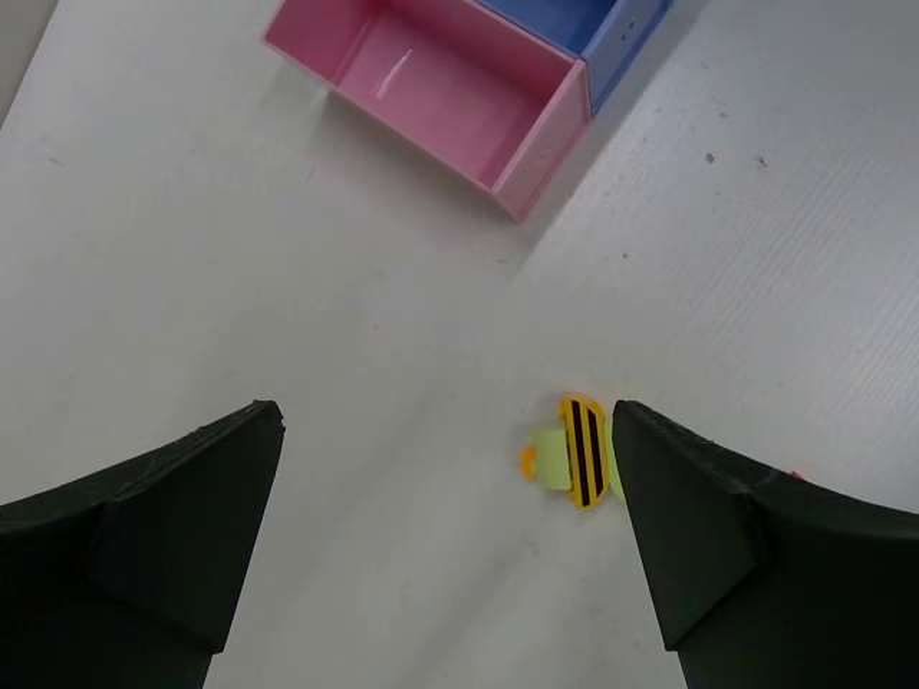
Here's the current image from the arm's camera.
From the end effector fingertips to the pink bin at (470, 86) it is 26.9 centimeters.
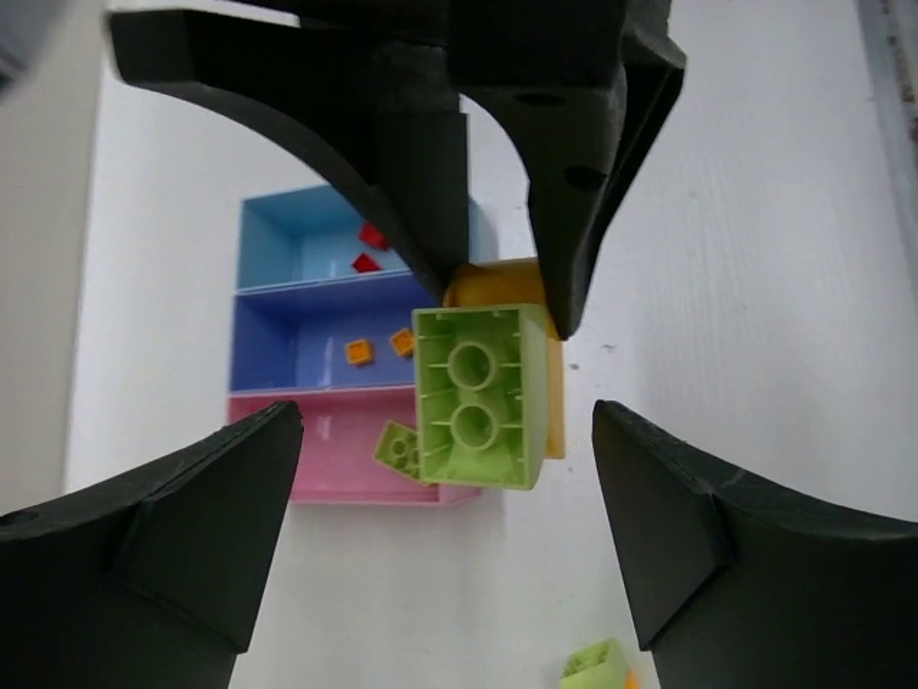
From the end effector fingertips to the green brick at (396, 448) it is 26.0 centimeters.
